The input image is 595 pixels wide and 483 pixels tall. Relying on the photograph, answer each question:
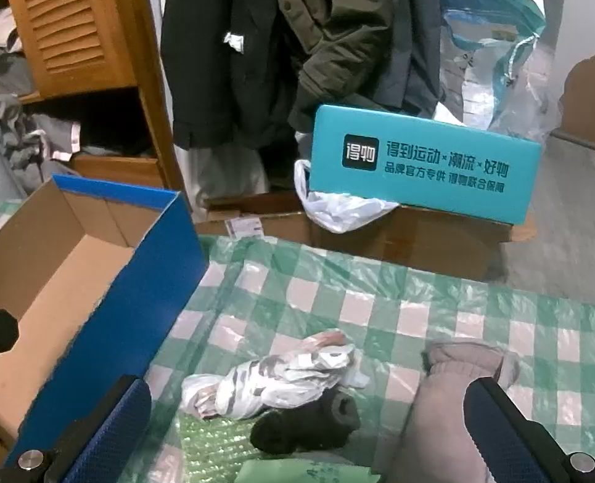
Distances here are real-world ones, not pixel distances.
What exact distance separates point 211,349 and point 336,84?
38.7cm

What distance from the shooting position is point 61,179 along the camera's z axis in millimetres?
407

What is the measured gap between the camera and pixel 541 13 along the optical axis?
34.8 cm

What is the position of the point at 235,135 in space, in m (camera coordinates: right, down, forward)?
(-0.113, -0.195, 0.677)

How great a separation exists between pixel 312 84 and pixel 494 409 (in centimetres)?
50.7

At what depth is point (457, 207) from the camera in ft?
1.76

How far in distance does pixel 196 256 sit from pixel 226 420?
0.588 ft

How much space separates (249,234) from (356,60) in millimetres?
442

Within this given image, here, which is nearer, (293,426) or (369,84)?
(293,426)

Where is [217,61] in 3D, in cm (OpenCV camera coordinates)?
(-13.5, -30.6, 58.6)

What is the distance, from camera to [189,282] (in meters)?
0.39

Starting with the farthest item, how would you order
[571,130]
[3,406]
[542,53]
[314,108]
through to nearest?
[571,130]
[542,53]
[314,108]
[3,406]

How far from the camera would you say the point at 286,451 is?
260mm

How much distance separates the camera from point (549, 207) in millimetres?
1014

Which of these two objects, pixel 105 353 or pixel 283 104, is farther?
pixel 283 104

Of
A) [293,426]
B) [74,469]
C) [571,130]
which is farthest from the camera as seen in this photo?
[571,130]

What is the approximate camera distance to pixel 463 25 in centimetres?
46.1

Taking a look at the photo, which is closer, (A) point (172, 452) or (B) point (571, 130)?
(A) point (172, 452)

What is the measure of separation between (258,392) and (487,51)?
0.52m

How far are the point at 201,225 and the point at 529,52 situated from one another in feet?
2.43

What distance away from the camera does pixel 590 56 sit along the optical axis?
40.86 inches

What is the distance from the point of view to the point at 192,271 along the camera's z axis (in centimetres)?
39.2

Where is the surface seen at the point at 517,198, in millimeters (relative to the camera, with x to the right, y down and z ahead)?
(328, -70, 502)
